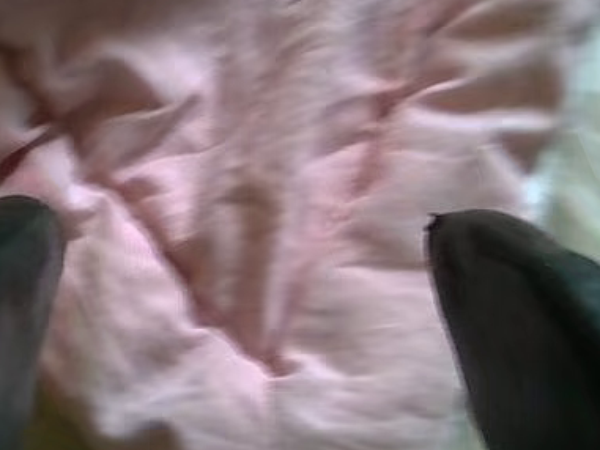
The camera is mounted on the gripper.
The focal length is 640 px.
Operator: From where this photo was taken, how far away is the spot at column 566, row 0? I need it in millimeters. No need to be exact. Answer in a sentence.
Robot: I'd estimate 186 millimetres.
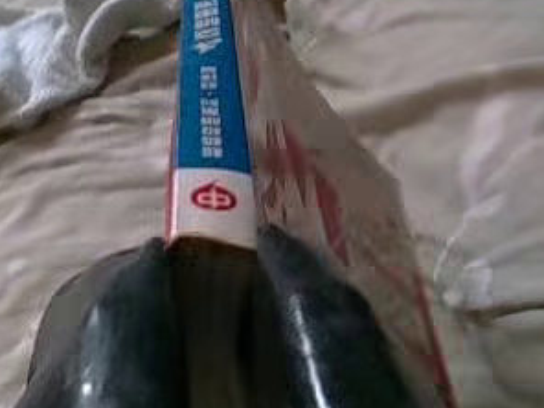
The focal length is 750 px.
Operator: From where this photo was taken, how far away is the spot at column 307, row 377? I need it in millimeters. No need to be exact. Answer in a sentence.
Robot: I'd estimate 66 millimetres.
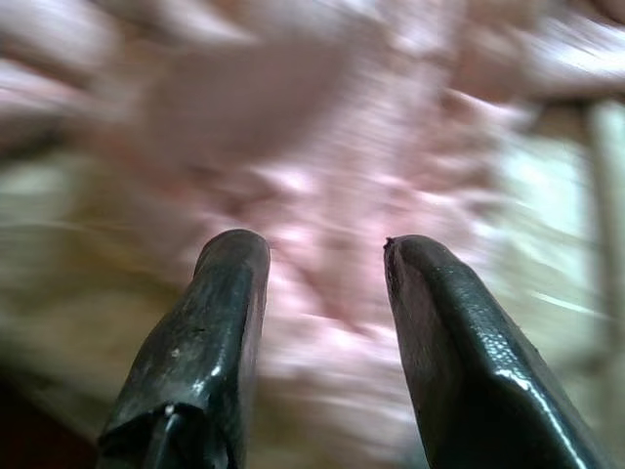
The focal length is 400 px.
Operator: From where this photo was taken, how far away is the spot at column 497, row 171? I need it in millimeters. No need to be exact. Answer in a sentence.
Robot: I'd estimate 257 millimetres.
